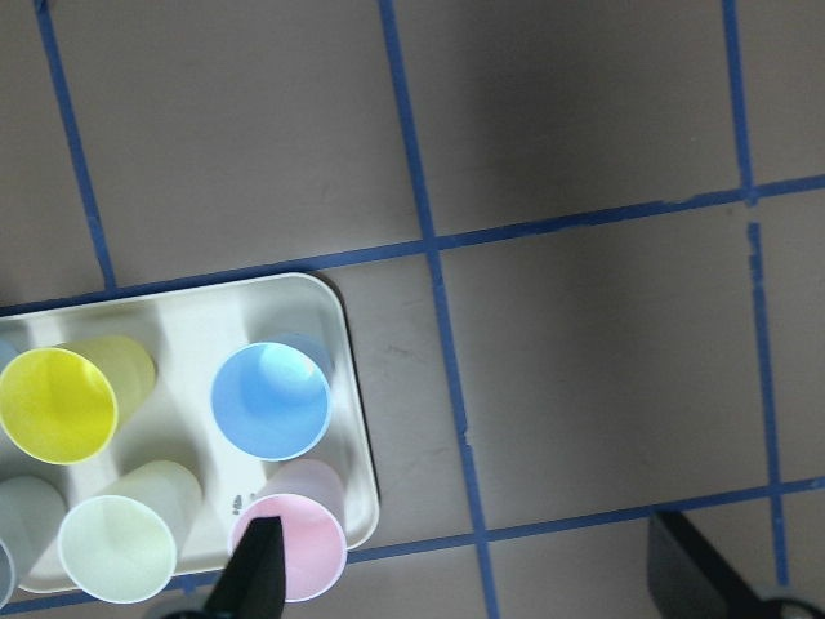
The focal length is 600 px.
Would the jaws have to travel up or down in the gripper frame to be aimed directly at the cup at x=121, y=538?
Down.
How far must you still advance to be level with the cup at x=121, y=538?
Approx. 22.9 cm.
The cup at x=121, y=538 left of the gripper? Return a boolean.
True
